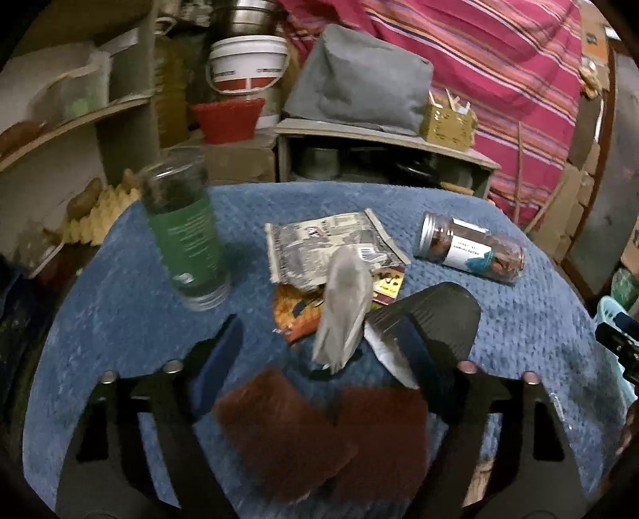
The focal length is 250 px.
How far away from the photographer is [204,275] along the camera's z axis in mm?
188

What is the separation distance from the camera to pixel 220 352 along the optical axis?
8.2cm

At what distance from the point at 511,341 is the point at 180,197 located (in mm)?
323

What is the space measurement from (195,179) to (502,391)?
203 mm

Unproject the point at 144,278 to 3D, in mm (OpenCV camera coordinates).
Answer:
(-191, 27, 219)

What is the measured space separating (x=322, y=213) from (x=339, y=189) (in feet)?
0.248

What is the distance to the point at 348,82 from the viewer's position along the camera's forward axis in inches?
25.54

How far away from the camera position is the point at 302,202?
34.6cm

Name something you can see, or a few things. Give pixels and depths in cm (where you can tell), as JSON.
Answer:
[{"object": "crumpled tissue", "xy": [344, 308]}, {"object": "tipped dark cup", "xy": [435, 315], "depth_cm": 15.6}, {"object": "green-labelled jar", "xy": [188, 236], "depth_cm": 16.3}, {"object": "blue-covered table", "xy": [120, 304], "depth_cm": 18.9}, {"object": "clear snack jar", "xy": [471, 250]}]

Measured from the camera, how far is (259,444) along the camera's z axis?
10.9 centimetres

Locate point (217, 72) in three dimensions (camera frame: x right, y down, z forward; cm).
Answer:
(-37.1, -66.2, 65.8)

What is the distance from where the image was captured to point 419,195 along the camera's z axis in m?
0.408

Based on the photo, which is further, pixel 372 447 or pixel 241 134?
pixel 241 134

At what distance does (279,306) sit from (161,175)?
139 millimetres

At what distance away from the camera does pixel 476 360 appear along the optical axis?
6.79 inches

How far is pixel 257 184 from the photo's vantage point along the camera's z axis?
14.98 inches

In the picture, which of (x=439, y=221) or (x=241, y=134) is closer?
(x=439, y=221)

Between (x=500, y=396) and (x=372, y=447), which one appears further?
(x=372, y=447)
